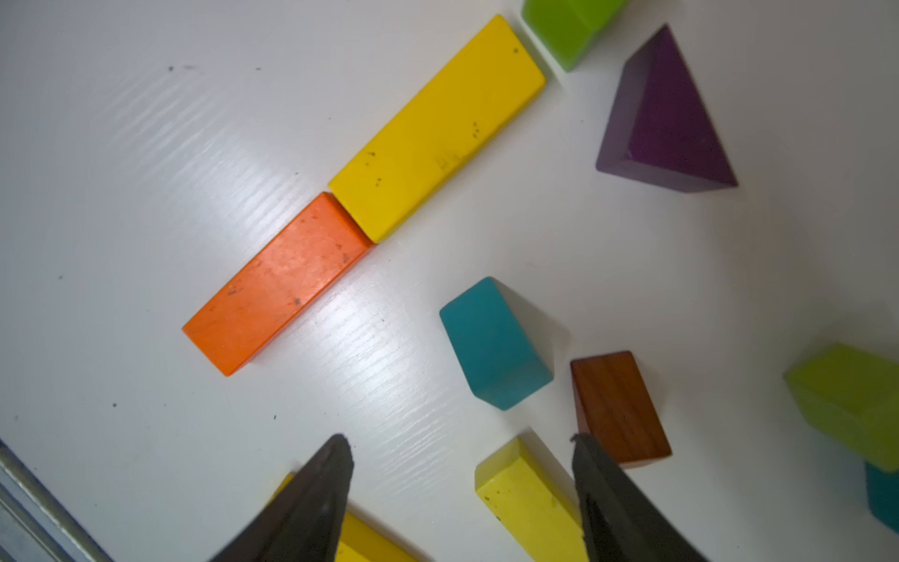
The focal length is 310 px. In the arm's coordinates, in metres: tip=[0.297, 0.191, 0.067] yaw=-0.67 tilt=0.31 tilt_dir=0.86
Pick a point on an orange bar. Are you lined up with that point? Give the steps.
Orange bar: at (320, 244)
Going straight down, the gripper lands at: (456, 363)
Gap right in the picture ~ -0.059 m
Gap up in the picture ~ 0.055 m
Picture right, in the arm's axes = (cos(yaw), sin(yaw)) = (cos(-0.67), sin(-0.67)) = (0.784, -0.621)
Picture up, in the arm's axes = (-sin(yaw), cos(yaw)) = (0.621, 0.784)
Move = gap right * picture right + gap up * picture up = -0.059 * (0.784, -0.621) + 0.055 * (0.621, 0.784) = (-0.012, 0.080) m
Target = tip + move = (0.297, 0.191) + (-0.012, 0.080) = (0.285, 0.271) m
Distance to move = sqrt((-0.012)**2 + 0.080**2) = 0.081 m
Lined up (within 0.02 m)? 0.081 >= 0.02, so no
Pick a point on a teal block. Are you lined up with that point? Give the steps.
Teal block: at (504, 367)
Going straight down, the gripper lands at: (456, 363)
Gap right in the picture ~ 0.018 m
Gap up in the picture ~ 0.011 m
Picture right, in the arm's axes = (cos(yaw), sin(yaw)) = (cos(-0.67), sin(-0.67)) = (0.784, -0.621)
Picture up, in the arm's axes = (-sin(yaw), cos(yaw)) = (0.621, 0.784)
Move = gap right * picture right + gap up * picture up = 0.018 * (0.784, -0.621) + 0.011 * (0.621, 0.784) = (0.021, -0.003) m
Target = tip + move = (0.297, 0.191) + (0.021, -0.003) = (0.318, 0.188) m
Distance to move = sqrt(0.021**2 + (-0.003)**2) = 0.021 m
Lined up (within 0.02 m)? 0.021 >= 0.02, so no
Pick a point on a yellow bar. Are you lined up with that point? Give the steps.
Yellow bar: at (491, 78)
Going straight down, the gripper lands at: (456, 363)
Gap right in the picture ~ 0.013 m
Gap up in the picture ~ 0.116 m
Picture right, in the arm's axes = (cos(yaw), sin(yaw)) = (cos(-0.67), sin(-0.67)) = (0.784, -0.621)
Picture up, in the arm's axes = (-sin(yaw), cos(yaw)) = (0.621, 0.784)
Move = gap right * picture right + gap up * picture up = 0.013 * (0.784, -0.621) + 0.116 * (0.621, 0.784) = (0.082, 0.083) m
Target = tip + move = (0.297, 0.191) + (0.082, 0.083) = (0.379, 0.274) m
Distance to move = sqrt(0.082**2 + 0.083**2) = 0.117 m
Lined up (within 0.02 m)? 0.117 >= 0.02, so no
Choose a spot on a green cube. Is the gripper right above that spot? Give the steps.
Green cube: at (825, 393)
Going straight down, the gripper lands at: (456, 363)
Gap right in the picture ~ 0.156 m
Gap up in the picture ~ -0.001 m
Picture right, in the arm's axes = (cos(yaw), sin(yaw)) = (cos(-0.67), sin(-0.67)) = (0.784, -0.621)
Picture up, in the arm's axes = (-sin(yaw), cos(yaw)) = (0.621, 0.784)
Move = gap right * picture right + gap up * picture up = 0.156 * (0.784, -0.621) + (-0.001) * (0.621, 0.784) = (0.122, -0.098) m
Target = tip + move = (0.297, 0.191) + (0.122, -0.098) = (0.419, 0.093) m
Distance to move = sqrt(0.122**2 + (-0.098)**2) = 0.156 m
Lined up (within 0.02 m)? 0.156 >= 0.02, so no
